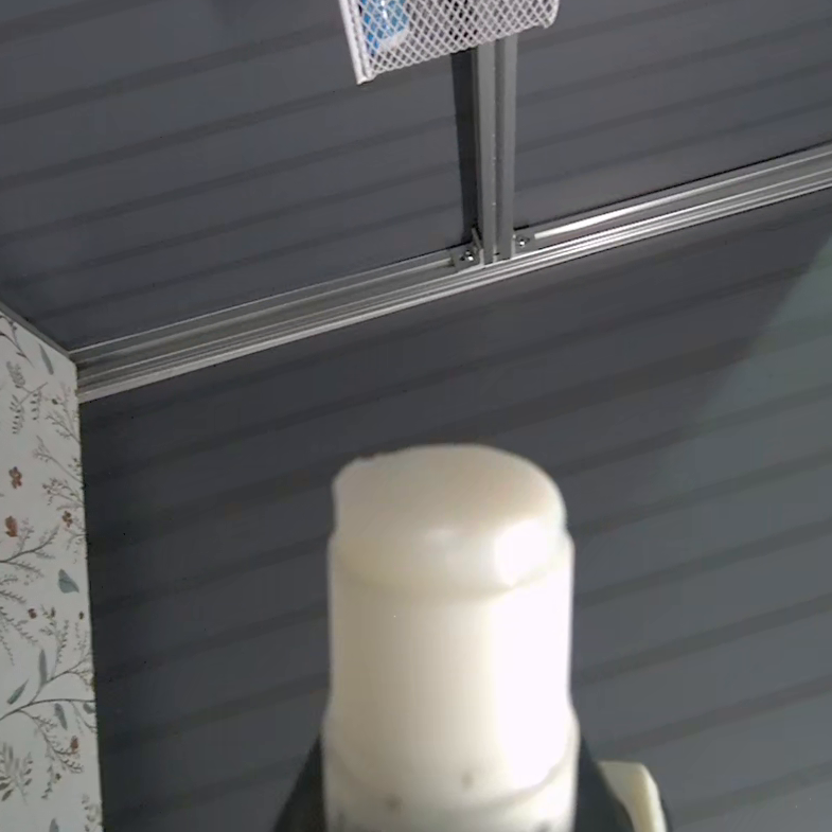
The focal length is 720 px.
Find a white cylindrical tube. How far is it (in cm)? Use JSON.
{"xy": [448, 710], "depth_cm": 6.4}
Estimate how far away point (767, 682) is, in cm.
60.9
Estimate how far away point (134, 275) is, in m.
0.670
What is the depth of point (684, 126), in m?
0.682
